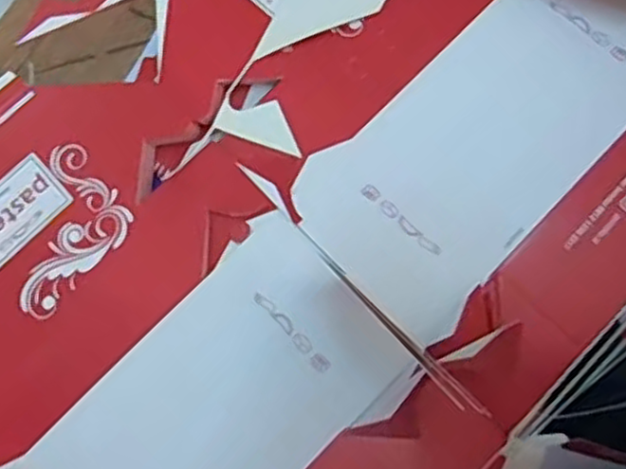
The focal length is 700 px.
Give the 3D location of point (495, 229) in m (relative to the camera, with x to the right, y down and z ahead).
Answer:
(0.111, -0.004, 0.426)

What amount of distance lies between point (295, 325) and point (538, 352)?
0.476 ft

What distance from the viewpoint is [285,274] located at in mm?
433

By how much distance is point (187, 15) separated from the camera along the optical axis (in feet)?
1.587

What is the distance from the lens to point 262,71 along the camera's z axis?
1.546ft

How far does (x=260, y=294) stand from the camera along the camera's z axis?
1.419 feet

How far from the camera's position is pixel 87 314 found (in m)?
0.442

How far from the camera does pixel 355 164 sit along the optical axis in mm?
442

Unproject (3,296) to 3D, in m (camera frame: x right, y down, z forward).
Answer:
(-0.196, 0.038, 0.449)

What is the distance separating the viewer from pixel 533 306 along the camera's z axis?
1.407 feet

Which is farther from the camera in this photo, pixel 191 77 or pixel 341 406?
pixel 191 77

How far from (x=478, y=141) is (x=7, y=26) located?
1.177 feet

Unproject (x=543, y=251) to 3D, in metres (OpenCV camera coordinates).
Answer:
(0.139, 0.009, 0.425)

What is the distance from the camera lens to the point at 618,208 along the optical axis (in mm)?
424

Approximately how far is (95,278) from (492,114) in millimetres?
274

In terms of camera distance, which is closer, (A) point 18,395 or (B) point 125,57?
(A) point 18,395

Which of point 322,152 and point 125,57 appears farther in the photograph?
point 125,57

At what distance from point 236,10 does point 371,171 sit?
0.157m

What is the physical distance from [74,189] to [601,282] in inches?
13.27

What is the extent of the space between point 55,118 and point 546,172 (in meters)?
0.324

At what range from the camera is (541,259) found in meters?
0.426
